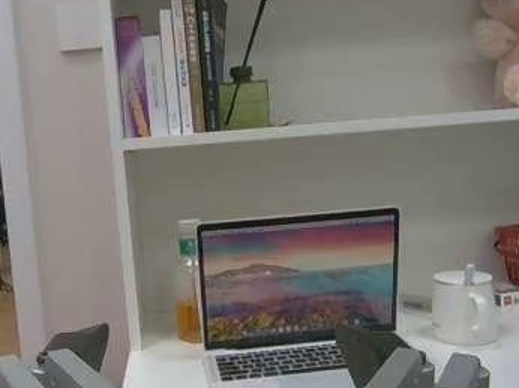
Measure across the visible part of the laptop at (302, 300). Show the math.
Real size: about 29.8 cm
Edge pixels: (201, 305), (396, 297)
Size in pixels = sqrt((396 - 201)^2 + (305 - 297)^2) = 195 px
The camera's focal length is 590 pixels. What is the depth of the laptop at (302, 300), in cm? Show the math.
Distance = focal length * real size / size in pixels = 590 * 29.8 / 195 = 90.2 cm
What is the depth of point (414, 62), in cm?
118.3
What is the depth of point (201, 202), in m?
1.189
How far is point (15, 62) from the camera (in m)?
1.155
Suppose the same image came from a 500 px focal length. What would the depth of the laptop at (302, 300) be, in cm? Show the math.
Distance = focal length * real size / size in pixels = 500 * 29.8 / 195 = 76.4 cm
